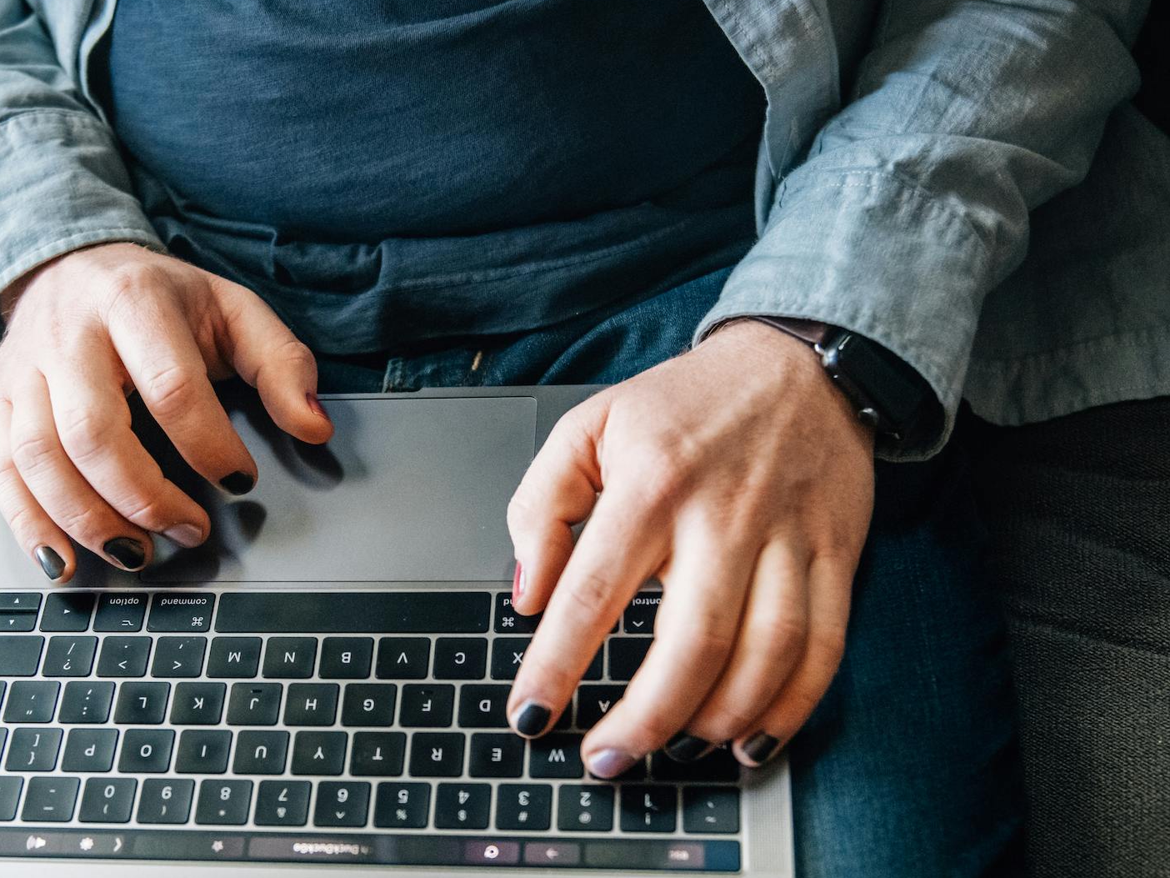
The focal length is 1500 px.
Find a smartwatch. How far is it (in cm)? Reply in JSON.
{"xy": [869, 381], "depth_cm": 50.3}
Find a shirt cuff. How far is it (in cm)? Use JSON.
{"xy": [872, 278], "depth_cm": 50.9}
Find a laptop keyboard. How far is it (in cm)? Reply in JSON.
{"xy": [272, 735], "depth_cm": 49.6}
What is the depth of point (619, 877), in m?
0.453
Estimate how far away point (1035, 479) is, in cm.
60.3
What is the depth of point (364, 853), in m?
0.469
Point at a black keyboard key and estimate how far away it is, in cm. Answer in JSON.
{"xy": [352, 610], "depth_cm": 51.6}
